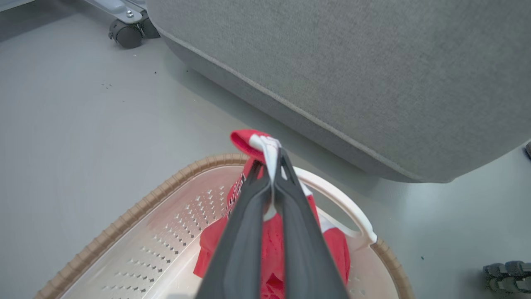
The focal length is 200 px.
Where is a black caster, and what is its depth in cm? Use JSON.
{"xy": [124, 32], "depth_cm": 41.6}
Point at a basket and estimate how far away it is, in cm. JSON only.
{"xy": [135, 264], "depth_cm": 17.8}
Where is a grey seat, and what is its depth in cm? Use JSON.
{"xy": [393, 78], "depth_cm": 19.9}
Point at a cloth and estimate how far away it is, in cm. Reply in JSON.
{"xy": [336, 235], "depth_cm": 19.2}
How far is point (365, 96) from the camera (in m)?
0.227
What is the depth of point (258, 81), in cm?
29.0
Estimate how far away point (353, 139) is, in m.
0.281
